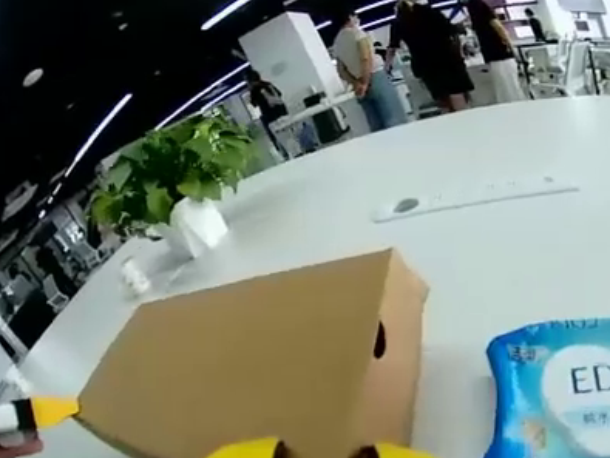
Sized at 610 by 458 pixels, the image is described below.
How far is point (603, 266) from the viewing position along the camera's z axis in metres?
0.196

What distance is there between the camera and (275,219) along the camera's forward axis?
66.1 cm

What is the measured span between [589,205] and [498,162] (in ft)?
0.652

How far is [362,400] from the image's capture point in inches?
4.20

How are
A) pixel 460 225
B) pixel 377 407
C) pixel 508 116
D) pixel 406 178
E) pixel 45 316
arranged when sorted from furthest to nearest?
pixel 45 316 → pixel 508 116 → pixel 406 178 → pixel 460 225 → pixel 377 407

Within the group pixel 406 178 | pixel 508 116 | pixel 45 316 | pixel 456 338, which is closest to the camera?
pixel 456 338

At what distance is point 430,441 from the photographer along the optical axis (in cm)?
15.9

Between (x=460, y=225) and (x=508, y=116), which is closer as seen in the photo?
(x=460, y=225)

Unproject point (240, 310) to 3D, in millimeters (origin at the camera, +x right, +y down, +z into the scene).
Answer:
(-39, 48, 188)

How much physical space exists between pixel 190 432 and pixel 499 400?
160 millimetres

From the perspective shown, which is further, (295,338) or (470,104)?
(470,104)

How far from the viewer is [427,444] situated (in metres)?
0.158

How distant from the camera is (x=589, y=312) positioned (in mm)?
172

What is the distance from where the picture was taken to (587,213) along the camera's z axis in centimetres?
26.0

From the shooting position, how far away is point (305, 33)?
4.920 meters

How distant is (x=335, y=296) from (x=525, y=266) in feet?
0.672

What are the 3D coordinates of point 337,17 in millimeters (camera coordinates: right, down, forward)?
(235, -1839, 2355)

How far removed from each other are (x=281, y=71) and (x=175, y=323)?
5.712 metres

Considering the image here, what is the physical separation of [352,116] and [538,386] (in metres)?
3.402

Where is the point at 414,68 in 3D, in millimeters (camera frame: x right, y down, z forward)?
(893, -1424, 2452)

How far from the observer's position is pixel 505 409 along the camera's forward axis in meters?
0.121

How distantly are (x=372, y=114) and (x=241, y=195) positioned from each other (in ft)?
6.752

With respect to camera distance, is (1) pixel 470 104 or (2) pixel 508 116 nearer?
(2) pixel 508 116
